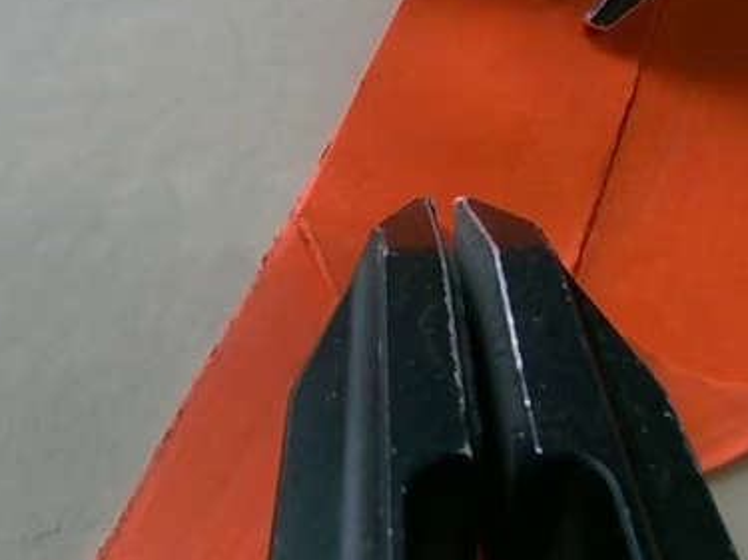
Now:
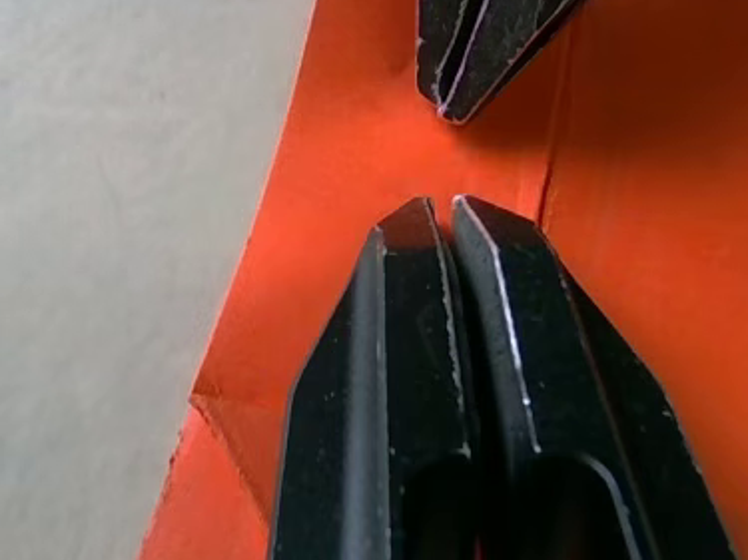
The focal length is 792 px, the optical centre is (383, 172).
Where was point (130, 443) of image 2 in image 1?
[228, 235]
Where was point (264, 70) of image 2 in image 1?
out of view
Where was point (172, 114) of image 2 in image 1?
out of view
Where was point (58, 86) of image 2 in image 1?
out of view
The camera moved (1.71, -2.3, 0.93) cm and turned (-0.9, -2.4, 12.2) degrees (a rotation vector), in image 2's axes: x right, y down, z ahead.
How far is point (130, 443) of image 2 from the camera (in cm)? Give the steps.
Match in image 1: (228, 235)
Lens distortion: small
With the camera's turn undone = (228, 235) rotated by (0.9, 2.4, -12.2) degrees = (277, 250)
Disparity in y = 250 - 443 = -193 px
Pixels from centre = 250 - 172 = 78 px
Depth = (focal length * move down - pixels from centre * move ahead) / disparity = (792 * (-2.3) - 78 * 0.93) / (-193) = (-1821.6 - 72.54) / (-193) = -1894.14 / (-193) = 9.8 cm
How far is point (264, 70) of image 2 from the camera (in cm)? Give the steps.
Match in image 1: out of view, so can't triangulate
Estimated depth ~ 12.4 cm
